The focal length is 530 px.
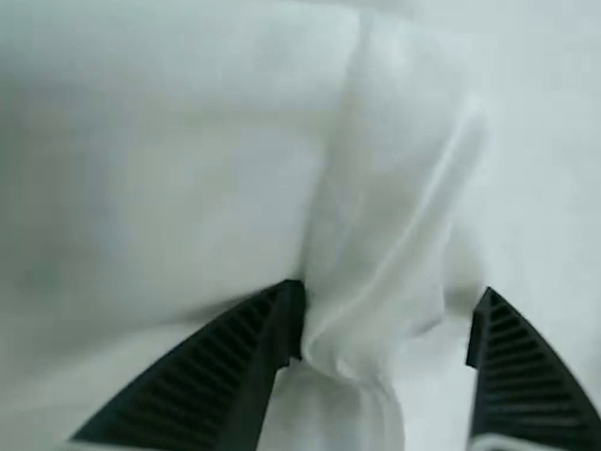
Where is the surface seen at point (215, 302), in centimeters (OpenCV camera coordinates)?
(-1.9, 1.8, 12.2)

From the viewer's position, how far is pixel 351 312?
0.381 ft

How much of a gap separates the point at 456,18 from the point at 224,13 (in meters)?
0.041

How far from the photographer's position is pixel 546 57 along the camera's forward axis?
0.094 metres

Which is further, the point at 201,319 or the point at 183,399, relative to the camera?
the point at 201,319

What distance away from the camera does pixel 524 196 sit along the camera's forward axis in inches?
4.10

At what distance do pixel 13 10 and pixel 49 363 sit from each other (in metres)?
0.080

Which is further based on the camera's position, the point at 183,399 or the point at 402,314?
the point at 402,314

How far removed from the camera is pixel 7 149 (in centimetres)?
11.1

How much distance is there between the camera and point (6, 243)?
120 mm

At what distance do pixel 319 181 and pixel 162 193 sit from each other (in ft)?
0.107

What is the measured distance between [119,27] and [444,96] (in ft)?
0.200

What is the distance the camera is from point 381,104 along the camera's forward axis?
0.100 m

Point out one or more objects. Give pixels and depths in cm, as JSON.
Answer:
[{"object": "white shirt", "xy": [152, 152], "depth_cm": 10.8}]

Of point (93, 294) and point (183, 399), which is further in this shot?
point (93, 294)

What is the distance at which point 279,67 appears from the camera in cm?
9.9

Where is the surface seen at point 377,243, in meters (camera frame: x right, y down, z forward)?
(0.016, 0.004, 0.111)

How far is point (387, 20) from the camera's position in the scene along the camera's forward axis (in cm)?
9.5
